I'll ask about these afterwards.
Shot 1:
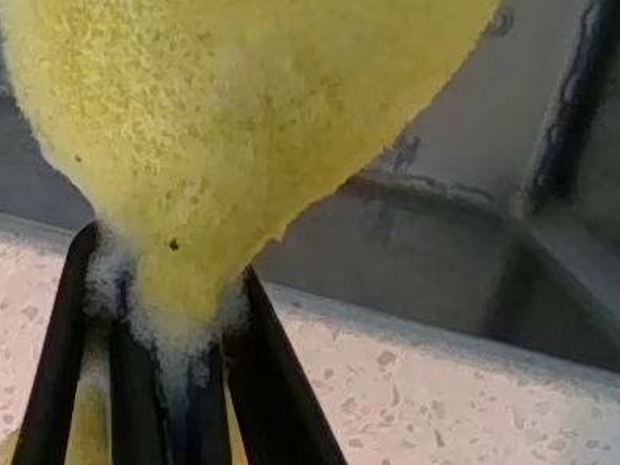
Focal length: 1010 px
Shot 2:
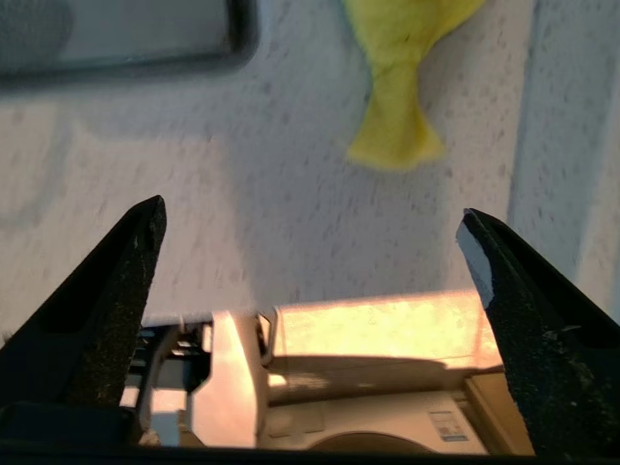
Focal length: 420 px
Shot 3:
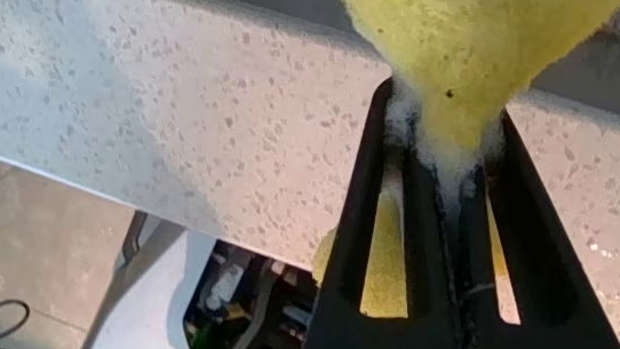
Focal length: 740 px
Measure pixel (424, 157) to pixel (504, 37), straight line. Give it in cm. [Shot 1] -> Roughly 6.1 cm.
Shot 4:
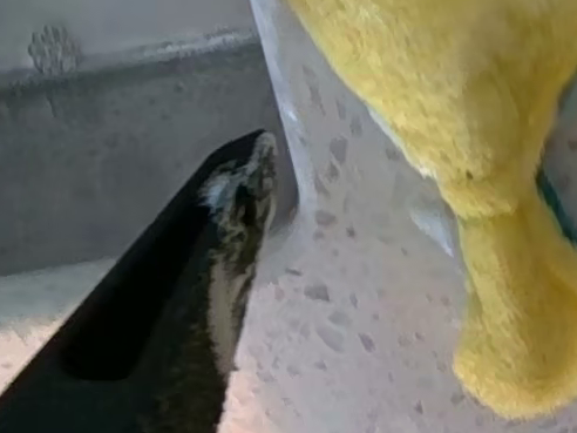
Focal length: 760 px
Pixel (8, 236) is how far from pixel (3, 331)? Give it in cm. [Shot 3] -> That's roughly 20.9 cm.
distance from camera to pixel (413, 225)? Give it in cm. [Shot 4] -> I'd estimate 14.3 cm.
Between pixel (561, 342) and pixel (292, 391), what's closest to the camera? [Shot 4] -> Pixel (561, 342) is nearer the lens.
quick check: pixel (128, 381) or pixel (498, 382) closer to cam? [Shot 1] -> That would be pixel (128, 381).
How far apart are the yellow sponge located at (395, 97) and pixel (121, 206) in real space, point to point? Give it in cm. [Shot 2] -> Looks like 11.6 cm.
